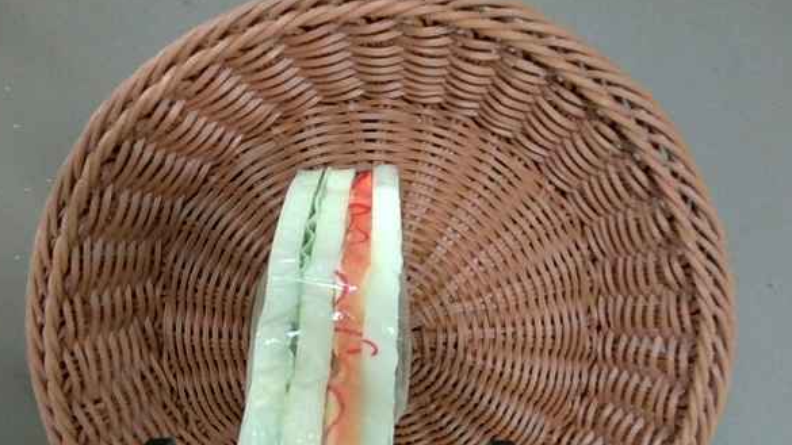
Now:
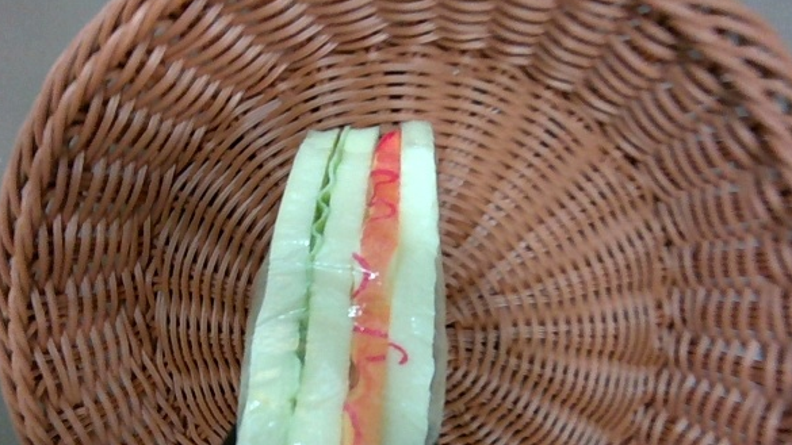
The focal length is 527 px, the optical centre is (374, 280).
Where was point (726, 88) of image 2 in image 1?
[624, 139]
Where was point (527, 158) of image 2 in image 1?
[477, 191]
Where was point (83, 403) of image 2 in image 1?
[101, 399]
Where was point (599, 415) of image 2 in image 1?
[542, 404]
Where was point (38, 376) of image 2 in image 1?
[66, 374]
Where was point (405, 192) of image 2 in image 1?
[376, 222]
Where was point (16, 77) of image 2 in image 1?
[46, 120]
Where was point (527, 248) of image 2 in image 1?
[479, 263]
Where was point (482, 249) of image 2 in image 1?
[442, 264]
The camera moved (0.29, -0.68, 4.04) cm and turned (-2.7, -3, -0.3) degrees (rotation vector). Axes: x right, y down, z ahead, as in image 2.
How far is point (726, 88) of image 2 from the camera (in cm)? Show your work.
In image 1: (624, 139)
Lens distortion: small
Without the rotation = (624, 139) rotated by (2.7, 3, 0.3) degrees = (663, 109)
Disparity in x = 663 - 726 = -63 px
Pixels from centre = 663 - 374 = 289 px
Depth = (focal length * move right - pixels from centre * move ahead) / disparity = (527 * 0.29 - 289 * 4.04) / (-63) = (152.83 - 1167.56) / (-63) = -1014.73 / (-63) = 16.1 cm
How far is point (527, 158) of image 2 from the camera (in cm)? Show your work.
In image 1: (477, 191)
Lens distortion: small
Without the rotation = (477, 191) rotated by (2.7, 3, 0.3) degrees = (508, 165)
Disparity in x = 508 - 527 = -19 px
Pixels from centre = 508 - 374 = 134 px
Depth = (focal length * move right - pixels from centre * move ahead) / disparity = (527 * 0.29 - 134 * 4.04) / (-19) = (152.83 - 541.36) / (-19) = -388.53 / (-19) = 20.4 cm
